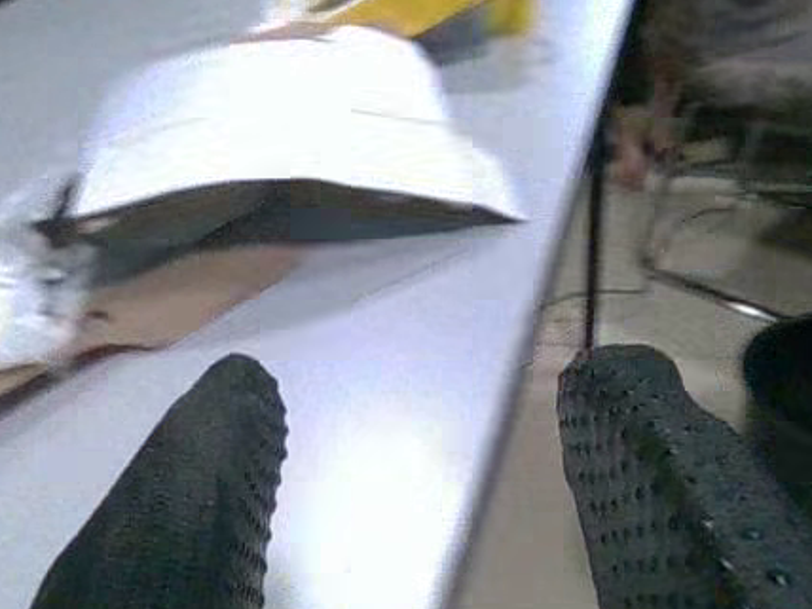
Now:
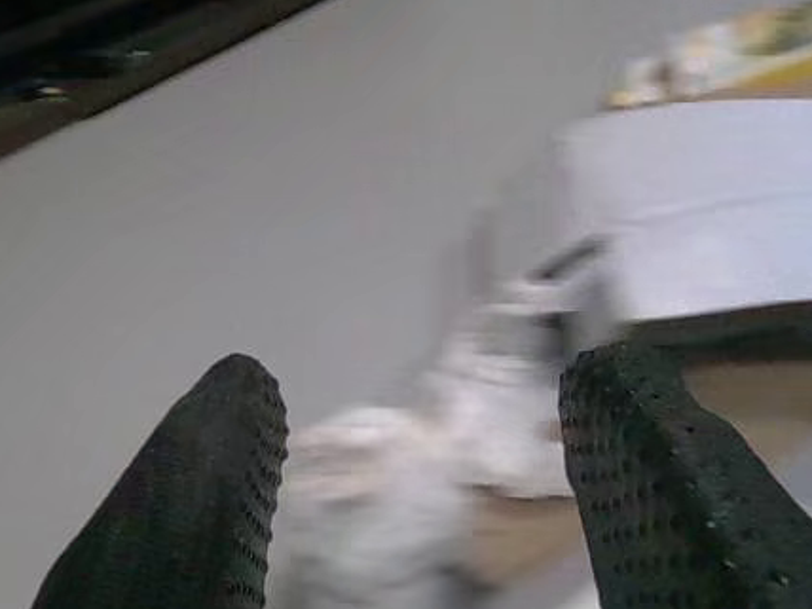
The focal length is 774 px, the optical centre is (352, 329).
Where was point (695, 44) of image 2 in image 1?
[279, 5]
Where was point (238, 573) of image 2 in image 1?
on the gripper
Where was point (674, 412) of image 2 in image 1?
on the gripper
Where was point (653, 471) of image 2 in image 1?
on the gripper
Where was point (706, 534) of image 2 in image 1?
on the gripper
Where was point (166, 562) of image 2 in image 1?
on the gripper
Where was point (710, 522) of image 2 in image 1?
on the gripper
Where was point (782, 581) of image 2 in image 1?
on the gripper
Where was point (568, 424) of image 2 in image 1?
on the gripper
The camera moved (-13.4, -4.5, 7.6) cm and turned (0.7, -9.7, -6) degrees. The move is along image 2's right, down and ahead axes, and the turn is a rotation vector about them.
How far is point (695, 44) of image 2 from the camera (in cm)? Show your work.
Same point in image 1: (279, 5)
Lens distortion: small
Without the rotation = (279, 5) rotated by (-0.7, 9.7, 6) degrees = (444, 16)
Shift in x = 444 - 695 = -251 px
Pixels from centre = 444 - 352 = 92 px
Depth = (focal length * move right - pixels from centre * move ahead) / shift = (774 * (-13.4) - 92 * 7.6) / (-251) = (-10371.6 - 699.2) / (-251) = -11070.8 / (-251) = 44.1 cm
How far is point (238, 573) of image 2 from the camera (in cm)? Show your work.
Same point in image 1: it moves with the camera, so can't triangulate
Estimated depth ≈ 7.3 cm
